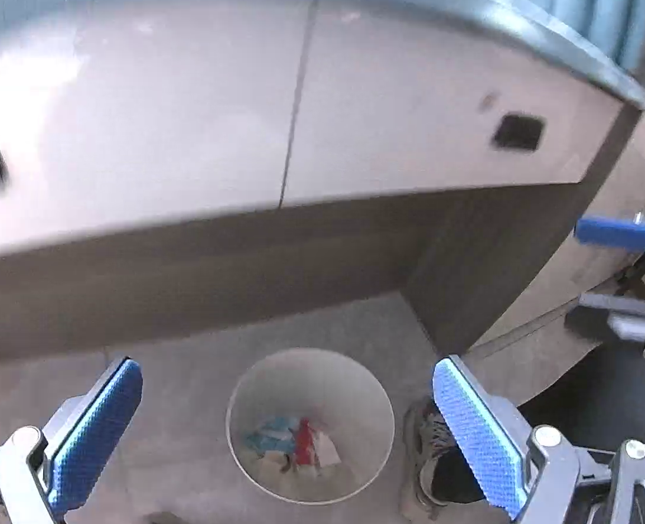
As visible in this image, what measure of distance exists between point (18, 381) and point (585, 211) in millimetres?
1197

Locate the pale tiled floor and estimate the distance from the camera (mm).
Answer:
(188, 378), 722 mm

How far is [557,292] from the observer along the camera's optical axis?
32.74 inches

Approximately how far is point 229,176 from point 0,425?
818 millimetres

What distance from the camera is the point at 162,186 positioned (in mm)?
216

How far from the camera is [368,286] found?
3.068ft

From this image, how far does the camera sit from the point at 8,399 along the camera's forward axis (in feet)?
1.810

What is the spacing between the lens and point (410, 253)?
885 millimetres

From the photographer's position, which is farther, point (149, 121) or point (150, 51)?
point (149, 121)

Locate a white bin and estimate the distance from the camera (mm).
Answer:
(311, 424), 674 mm

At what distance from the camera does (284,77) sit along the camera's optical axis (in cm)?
19.2

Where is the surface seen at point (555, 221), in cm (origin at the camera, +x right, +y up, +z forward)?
(40.8, 6.9, 53.8)

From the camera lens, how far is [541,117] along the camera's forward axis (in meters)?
0.307

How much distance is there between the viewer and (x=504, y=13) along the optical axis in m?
0.172

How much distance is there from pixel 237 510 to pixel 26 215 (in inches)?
25.07

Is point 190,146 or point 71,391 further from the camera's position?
point 71,391

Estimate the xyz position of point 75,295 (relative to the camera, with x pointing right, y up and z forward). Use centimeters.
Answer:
(-45.7, -6.3, 56.6)

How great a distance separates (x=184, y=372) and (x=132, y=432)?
0.181 meters

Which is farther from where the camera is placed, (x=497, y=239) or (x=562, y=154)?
(x=497, y=239)
